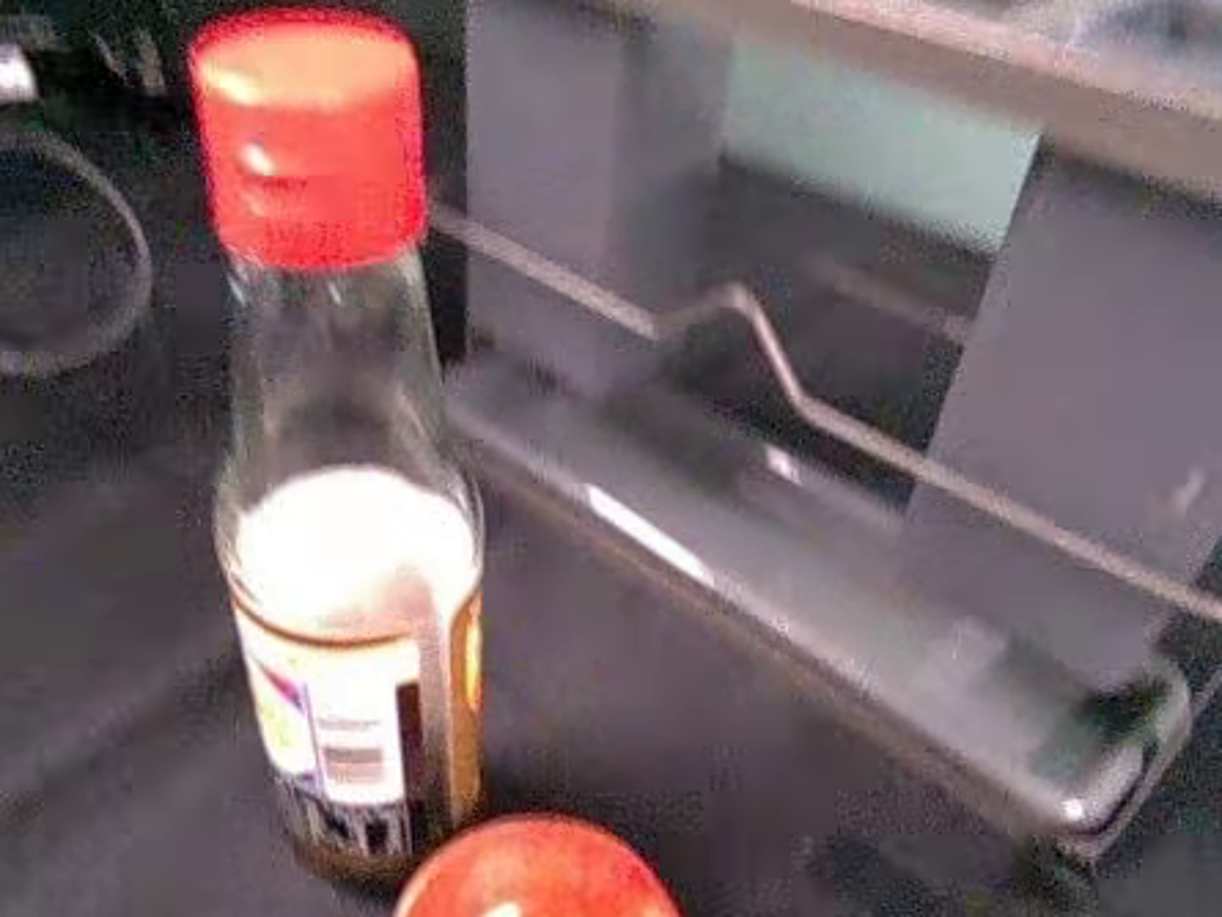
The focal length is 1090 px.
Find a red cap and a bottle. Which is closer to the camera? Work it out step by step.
Red cap: at (308, 100), depth ≈ 13.3 cm
Bottle: at (347, 506), depth ≈ 17.5 cm
Compare the depths: 13.3 < 17.5
Closer to the camera: red cap
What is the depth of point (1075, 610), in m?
0.231
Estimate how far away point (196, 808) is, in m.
0.267
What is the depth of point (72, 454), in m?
0.362
